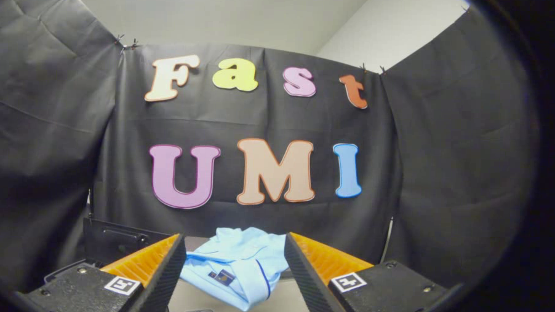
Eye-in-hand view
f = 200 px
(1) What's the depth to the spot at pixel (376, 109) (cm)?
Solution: 108.7
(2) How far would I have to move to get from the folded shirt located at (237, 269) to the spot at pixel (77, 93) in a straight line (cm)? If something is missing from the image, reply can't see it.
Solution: 93.0
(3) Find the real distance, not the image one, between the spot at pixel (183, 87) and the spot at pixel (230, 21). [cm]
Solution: 149.9
